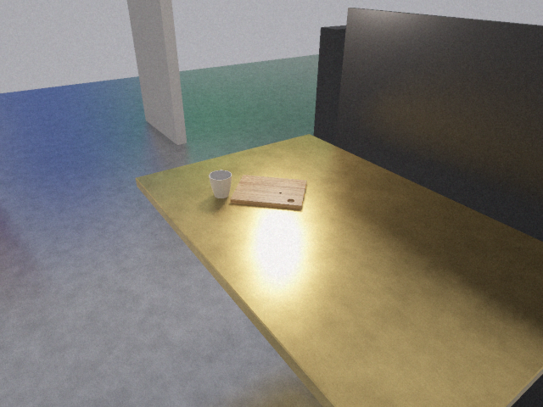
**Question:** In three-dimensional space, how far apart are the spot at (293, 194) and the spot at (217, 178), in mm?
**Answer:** 200 mm.

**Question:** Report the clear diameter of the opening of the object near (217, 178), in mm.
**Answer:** 54 mm.

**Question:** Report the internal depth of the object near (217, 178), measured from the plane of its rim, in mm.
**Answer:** 53 mm.

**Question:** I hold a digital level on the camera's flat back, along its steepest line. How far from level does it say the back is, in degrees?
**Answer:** 60 deg.

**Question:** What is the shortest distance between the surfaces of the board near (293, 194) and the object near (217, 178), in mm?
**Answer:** 11 mm.

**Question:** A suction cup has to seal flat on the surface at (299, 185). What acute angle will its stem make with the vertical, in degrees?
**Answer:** 0 deg.

